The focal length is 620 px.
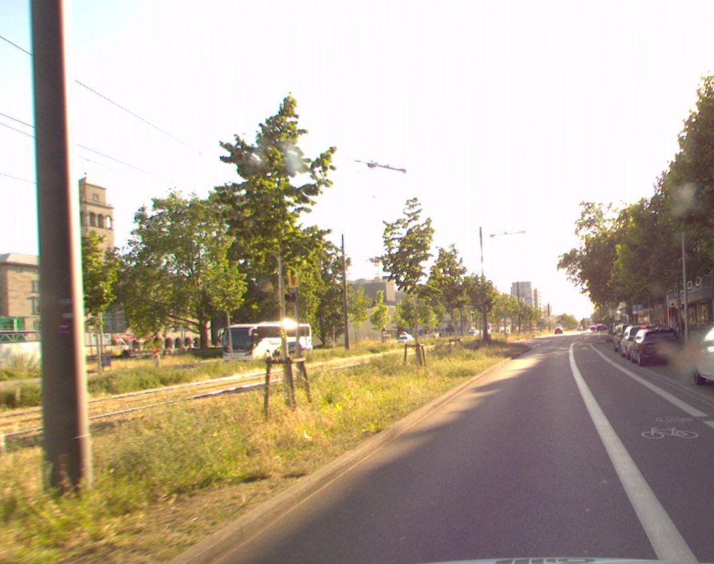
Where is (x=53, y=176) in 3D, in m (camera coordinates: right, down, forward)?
(-2.64, -0.94, 6.87)

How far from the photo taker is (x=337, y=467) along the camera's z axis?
22.6 ft

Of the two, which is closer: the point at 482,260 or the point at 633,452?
the point at 633,452

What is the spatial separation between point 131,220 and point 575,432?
85542mm

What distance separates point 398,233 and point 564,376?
7688 millimetres

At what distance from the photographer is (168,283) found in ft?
281

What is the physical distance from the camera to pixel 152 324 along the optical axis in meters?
84.9

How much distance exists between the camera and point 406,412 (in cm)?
1128

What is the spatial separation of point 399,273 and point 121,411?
31.3 ft

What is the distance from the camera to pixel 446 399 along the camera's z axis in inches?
530

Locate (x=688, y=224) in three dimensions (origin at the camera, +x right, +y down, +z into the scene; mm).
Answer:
(11176, -2041, 19157)

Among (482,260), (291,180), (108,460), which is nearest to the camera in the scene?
(108,460)

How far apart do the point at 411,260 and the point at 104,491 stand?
51.9ft

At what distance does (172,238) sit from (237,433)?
3100 inches

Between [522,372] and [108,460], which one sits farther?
[522,372]

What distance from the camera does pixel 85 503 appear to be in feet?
20.4

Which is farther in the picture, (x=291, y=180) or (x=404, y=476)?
(x=291, y=180)

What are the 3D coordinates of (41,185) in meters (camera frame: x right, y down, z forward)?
(-2.75, -0.84, 6.89)

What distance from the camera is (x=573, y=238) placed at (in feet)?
234

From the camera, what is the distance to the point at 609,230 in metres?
73.7

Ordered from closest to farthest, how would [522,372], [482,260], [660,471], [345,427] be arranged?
1. [660,471]
2. [345,427]
3. [522,372]
4. [482,260]

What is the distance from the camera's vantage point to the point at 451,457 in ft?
24.6

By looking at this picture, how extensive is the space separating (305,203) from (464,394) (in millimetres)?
6165
